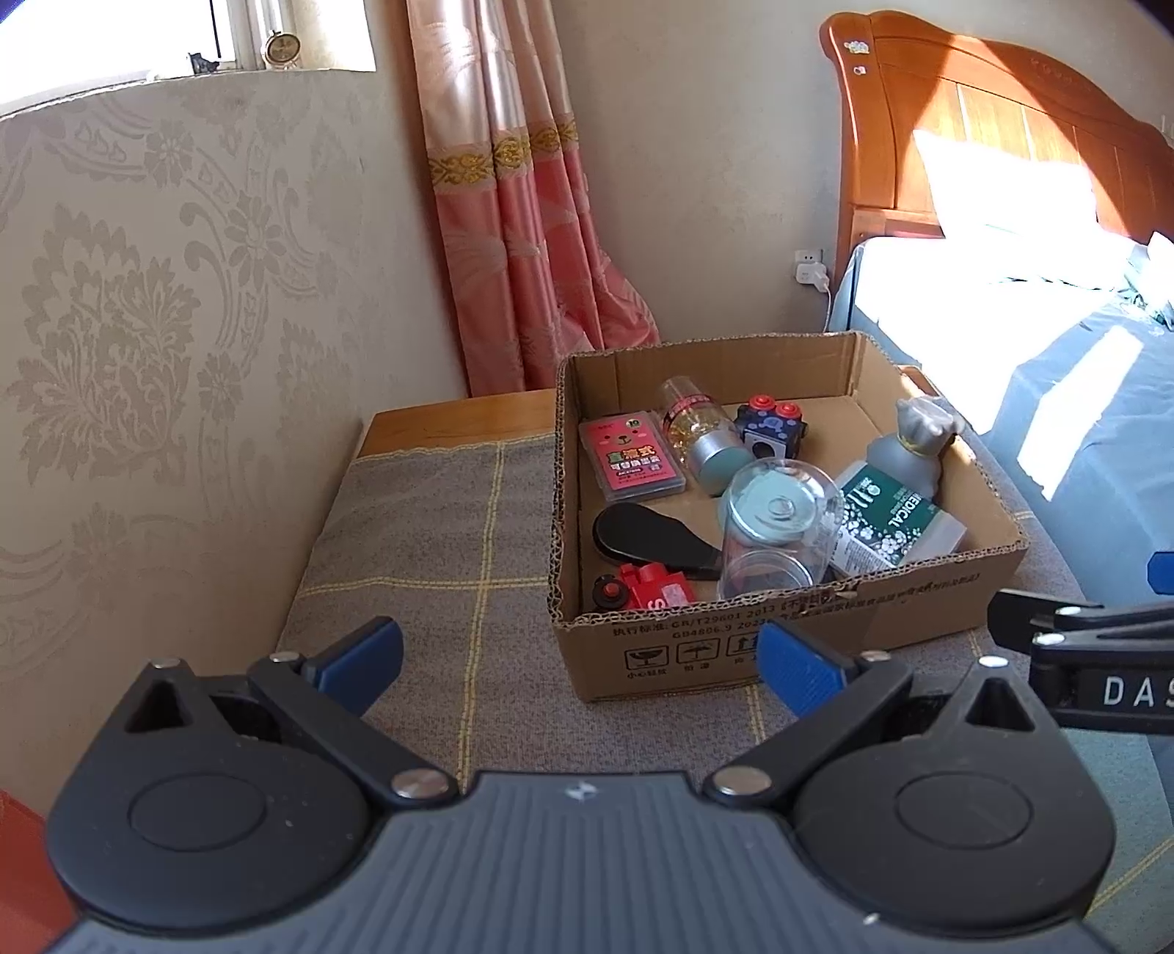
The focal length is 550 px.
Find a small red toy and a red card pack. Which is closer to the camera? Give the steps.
Small red toy: pixel (642, 588), depth ≈ 28.3 cm
Red card pack: pixel (633, 461), depth ≈ 38.5 cm
Compare the depths: 28.3 < 38.5
Closer to the camera: small red toy
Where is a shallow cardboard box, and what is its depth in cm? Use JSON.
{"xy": [850, 389], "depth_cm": 43.7}
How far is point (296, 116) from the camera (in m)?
0.357
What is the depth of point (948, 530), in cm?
25.8
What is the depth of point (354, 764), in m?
0.062
